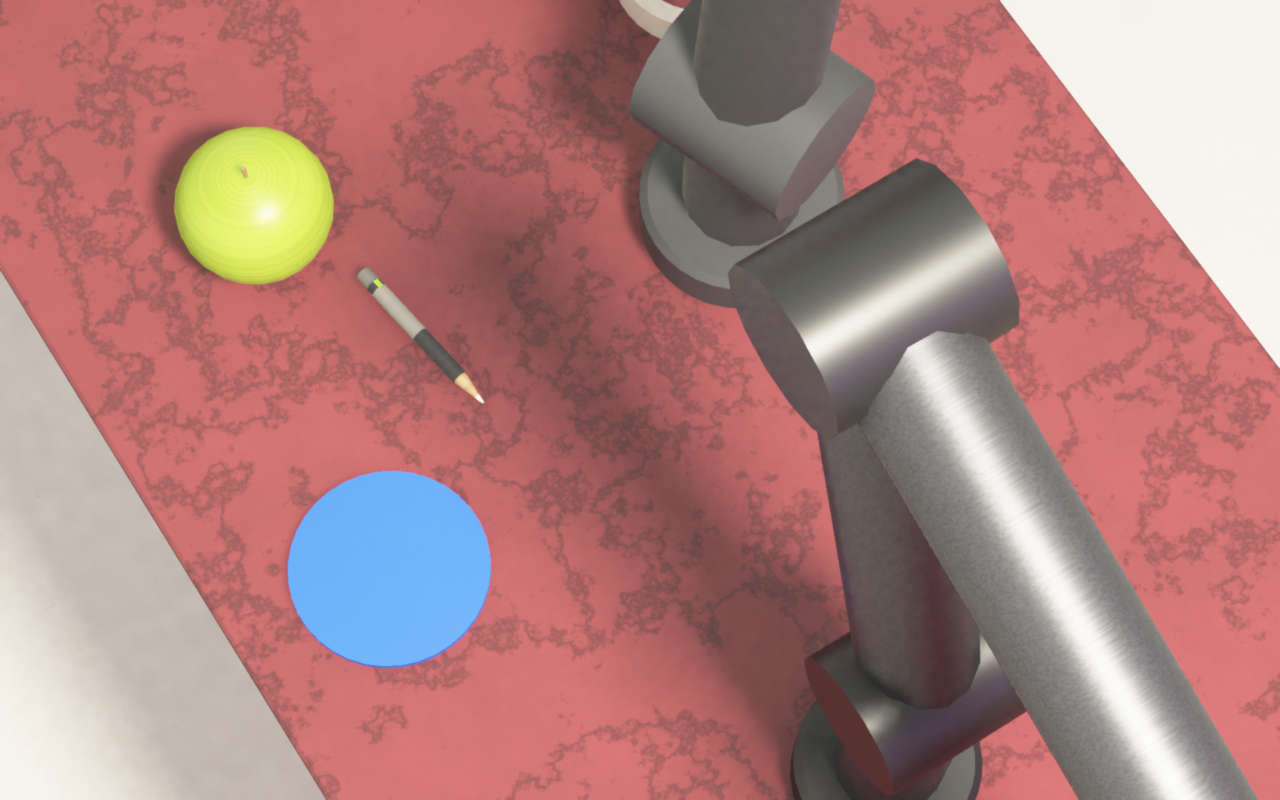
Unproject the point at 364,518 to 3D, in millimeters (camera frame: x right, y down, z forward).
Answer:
(-141, 61, 1490)

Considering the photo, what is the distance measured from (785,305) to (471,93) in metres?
0.618

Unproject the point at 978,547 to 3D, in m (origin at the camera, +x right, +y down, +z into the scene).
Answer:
(0.116, 0.051, 0.997)

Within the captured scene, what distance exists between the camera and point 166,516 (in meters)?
1.493

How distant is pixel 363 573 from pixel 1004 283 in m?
0.561

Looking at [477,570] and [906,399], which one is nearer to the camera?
[906,399]

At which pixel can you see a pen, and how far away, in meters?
[416, 330], 1.519 meters

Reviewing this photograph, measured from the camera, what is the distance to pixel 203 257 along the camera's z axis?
4.896ft

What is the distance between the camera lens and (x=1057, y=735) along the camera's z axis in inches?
39.42

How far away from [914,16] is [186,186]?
0.410 metres

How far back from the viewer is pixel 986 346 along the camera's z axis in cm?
101.4

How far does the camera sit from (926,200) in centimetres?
100.3

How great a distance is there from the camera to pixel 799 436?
1.511m

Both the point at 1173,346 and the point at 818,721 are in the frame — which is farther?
the point at 1173,346

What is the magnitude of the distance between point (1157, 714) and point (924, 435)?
12.4 centimetres

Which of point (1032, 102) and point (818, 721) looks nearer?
point (818, 721)

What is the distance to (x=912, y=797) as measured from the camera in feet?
4.522

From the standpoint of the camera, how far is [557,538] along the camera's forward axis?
149.2 centimetres
